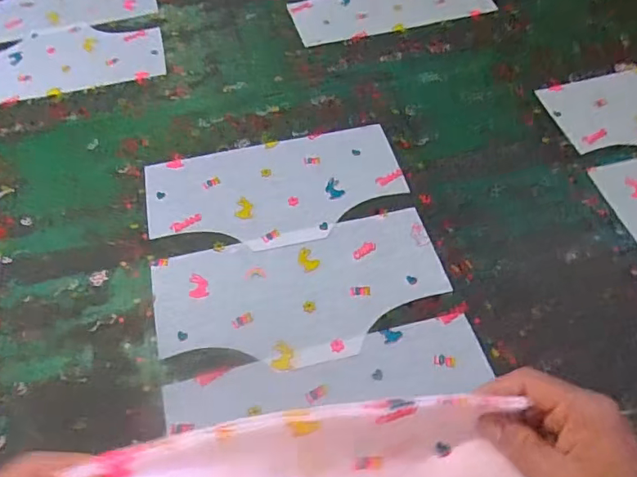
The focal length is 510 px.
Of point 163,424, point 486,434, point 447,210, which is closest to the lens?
point 486,434

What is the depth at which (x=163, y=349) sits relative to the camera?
0.497 meters

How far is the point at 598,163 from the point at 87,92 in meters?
0.681

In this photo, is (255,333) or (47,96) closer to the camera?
(255,333)

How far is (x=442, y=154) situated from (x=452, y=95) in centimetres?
10.8

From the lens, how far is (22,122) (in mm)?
664

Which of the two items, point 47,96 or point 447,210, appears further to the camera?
point 47,96

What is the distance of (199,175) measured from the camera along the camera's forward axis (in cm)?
62.0

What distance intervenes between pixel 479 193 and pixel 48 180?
0.523 metres

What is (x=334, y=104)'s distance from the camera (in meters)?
0.684

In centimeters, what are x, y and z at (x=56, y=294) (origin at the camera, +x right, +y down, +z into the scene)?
(-28.3, 6.1, 52.7)

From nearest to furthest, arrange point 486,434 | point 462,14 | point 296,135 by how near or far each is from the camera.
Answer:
point 486,434, point 296,135, point 462,14

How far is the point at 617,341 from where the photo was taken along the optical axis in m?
0.510

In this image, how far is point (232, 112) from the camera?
2.232 ft

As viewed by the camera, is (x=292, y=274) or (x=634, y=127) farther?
(x=634, y=127)

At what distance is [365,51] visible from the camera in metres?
0.754

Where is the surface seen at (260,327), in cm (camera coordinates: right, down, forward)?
(-6.0, 9.0, 51.3)

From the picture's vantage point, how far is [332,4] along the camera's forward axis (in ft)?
2.644

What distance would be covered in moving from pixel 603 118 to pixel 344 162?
34.2 centimetres

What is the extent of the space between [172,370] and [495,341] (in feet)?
1.051

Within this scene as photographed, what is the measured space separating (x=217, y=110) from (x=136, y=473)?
1.632 ft

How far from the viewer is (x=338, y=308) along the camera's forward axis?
1.733 feet

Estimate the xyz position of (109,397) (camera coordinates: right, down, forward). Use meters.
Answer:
(-0.200, 0.152, 0.468)
